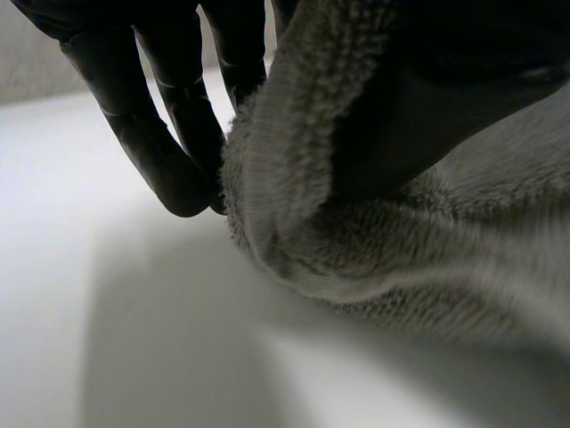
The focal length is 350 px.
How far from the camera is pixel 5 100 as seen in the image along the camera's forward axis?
0.53 meters

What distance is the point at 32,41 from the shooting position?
0.51 metres

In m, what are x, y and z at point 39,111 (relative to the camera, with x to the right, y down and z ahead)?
(-0.348, -0.150, 0.489)

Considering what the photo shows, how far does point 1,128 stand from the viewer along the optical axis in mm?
440

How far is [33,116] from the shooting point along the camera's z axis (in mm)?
473

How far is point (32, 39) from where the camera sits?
51.3 cm

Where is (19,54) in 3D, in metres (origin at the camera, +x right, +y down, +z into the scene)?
(-0.395, -0.240, 0.514)

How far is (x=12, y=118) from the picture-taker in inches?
18.54

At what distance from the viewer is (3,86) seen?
52.1 cm

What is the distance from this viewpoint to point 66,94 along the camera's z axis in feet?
1.82

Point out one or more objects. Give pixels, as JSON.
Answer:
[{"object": "grey towel", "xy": [374, 232]}]
